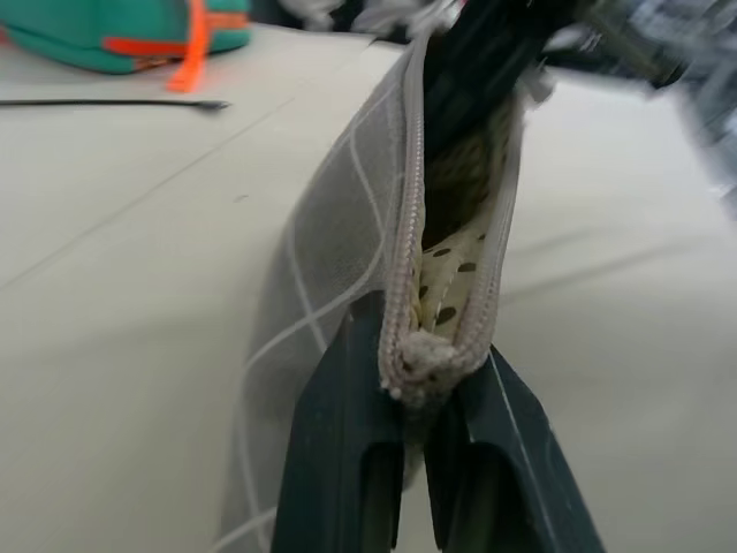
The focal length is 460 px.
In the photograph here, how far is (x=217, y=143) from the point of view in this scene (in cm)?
37.6

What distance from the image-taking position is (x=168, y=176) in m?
0.33

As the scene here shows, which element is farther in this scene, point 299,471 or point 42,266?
point 42,266

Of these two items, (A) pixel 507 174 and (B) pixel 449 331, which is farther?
(A) pixel 507 174

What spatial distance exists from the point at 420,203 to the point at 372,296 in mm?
24

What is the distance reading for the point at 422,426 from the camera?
6.8 cm

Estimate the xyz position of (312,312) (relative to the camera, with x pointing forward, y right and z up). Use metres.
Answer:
(0.138, -0.017, -0.010)

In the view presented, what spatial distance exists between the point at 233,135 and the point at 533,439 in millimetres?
386

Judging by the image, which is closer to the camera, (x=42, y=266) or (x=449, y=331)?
(x=449, y=331)

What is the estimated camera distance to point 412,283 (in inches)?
2.96

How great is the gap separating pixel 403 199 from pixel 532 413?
48 mm

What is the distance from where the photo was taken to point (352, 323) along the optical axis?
0.237 feet

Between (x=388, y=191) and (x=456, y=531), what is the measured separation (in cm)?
6.8

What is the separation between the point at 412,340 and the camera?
66 mm

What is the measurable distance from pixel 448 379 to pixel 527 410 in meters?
0.01

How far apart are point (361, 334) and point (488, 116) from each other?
0.11 meters

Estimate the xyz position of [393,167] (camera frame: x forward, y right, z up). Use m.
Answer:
(0.104, 0.006, 0.025)

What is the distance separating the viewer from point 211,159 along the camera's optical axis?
35.0 cm

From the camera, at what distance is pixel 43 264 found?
242 mm

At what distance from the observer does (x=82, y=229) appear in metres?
0.27

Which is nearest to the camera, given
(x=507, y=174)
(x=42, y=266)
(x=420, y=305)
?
(x=420, y=305)

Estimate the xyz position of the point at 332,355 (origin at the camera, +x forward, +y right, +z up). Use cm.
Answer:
(6.7, -0.5, -1.1)

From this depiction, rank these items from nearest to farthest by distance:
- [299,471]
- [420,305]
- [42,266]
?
[299,471]
[420,305]
[42,266]
